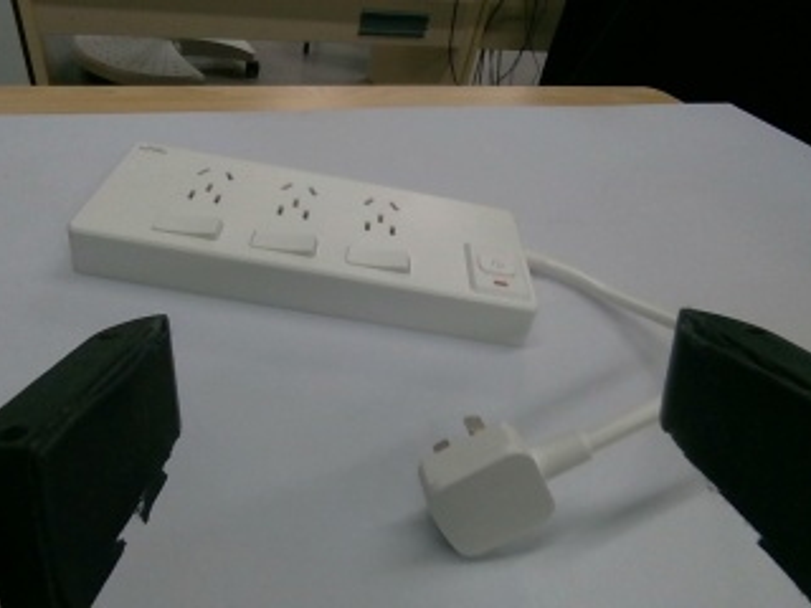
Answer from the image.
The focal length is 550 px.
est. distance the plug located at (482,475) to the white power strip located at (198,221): 16.7 cm
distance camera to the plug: 16.6 cm
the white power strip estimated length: 21.1 cm
